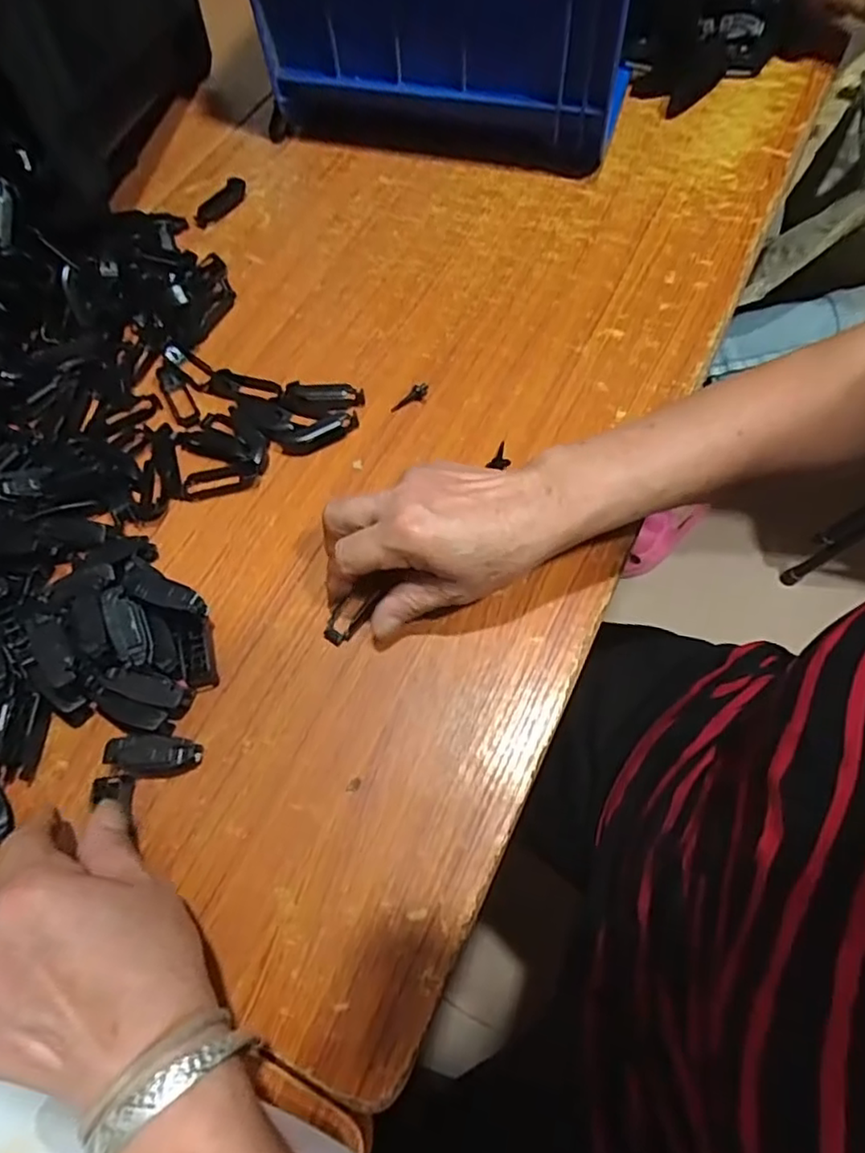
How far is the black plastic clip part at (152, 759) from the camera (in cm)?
35.2
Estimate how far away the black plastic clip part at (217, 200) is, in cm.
56.5
